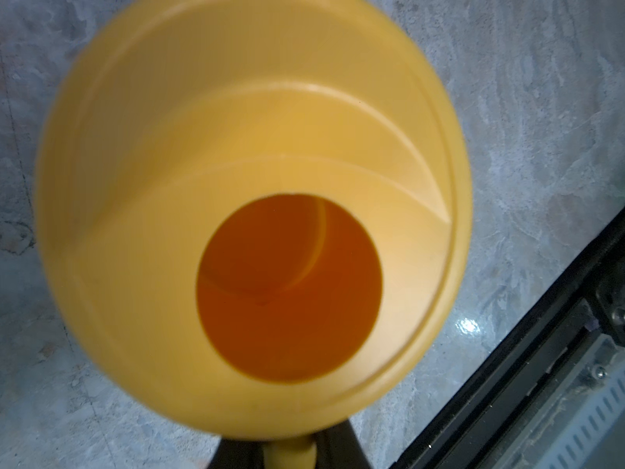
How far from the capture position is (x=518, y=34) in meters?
0.234

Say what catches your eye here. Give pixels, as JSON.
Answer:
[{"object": "yellow watering can", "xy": [250, 202]}]

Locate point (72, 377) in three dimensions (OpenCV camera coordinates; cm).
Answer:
(-14.1, 7.9, 14.0)

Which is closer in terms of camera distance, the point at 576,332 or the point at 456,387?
the point at 456,387

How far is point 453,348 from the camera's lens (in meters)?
0.218

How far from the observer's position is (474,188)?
0.739 ft

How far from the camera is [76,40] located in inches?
5.49

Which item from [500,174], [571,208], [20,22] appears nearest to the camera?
[20,22]

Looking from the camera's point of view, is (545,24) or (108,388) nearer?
(108,388)

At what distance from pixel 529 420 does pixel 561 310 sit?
0.304 ft

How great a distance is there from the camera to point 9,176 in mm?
130

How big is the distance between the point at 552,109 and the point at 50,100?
369 millimetres

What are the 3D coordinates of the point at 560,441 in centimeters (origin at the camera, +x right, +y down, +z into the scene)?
(21.3, 16.8, 24.6)

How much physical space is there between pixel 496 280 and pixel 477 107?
0.431ft

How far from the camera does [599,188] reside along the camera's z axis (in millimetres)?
262

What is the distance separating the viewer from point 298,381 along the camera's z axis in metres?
0.064

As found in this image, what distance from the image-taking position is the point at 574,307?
0.832ft

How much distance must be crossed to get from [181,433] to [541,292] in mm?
300
